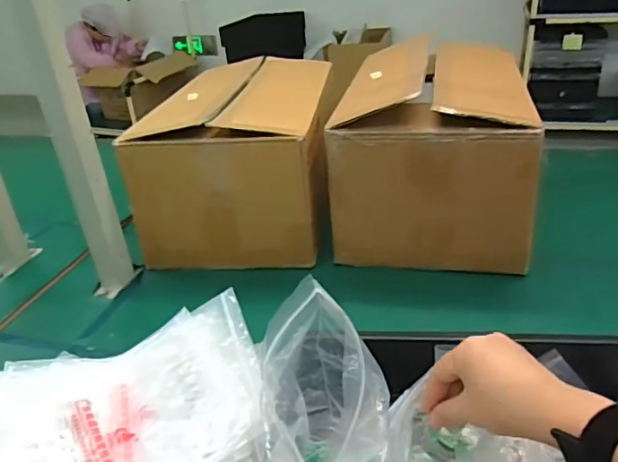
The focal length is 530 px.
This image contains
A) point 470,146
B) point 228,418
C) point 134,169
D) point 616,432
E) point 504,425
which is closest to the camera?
point 616,432

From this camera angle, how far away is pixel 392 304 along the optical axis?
0.902m

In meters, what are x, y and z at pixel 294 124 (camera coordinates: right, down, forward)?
(-0.022, -0.161, 0.813)

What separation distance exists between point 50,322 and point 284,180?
0.410 m

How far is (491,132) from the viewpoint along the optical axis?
722 mm

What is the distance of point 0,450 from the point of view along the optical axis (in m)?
0.491

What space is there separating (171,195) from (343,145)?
27.2cm

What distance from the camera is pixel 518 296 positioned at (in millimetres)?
841

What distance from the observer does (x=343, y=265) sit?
90.3 cm

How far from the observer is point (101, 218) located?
81.6cm

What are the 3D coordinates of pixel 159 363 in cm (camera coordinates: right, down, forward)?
(-16.7, 14.8, 59.8)

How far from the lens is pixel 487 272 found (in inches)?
33.32

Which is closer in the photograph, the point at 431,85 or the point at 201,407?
the point at 201,407

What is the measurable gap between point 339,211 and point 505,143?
25.4cm

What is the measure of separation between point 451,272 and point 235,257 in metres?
0.350

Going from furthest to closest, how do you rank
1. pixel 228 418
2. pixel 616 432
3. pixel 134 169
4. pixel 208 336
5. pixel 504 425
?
pixel 134 169, pixel 208 336, pixel 228 418, pixel 504 425, pixel 616 432

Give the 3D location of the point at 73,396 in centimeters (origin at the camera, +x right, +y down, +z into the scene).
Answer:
(-25.5, 18.0, 58.1)

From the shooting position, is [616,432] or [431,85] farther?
[431,85]

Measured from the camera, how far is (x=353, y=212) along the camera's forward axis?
809 mm

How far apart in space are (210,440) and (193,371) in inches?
3.64

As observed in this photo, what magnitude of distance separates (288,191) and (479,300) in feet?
1.154

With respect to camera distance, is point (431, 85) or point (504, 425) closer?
point (504, 425)

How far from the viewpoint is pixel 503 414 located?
0.387m
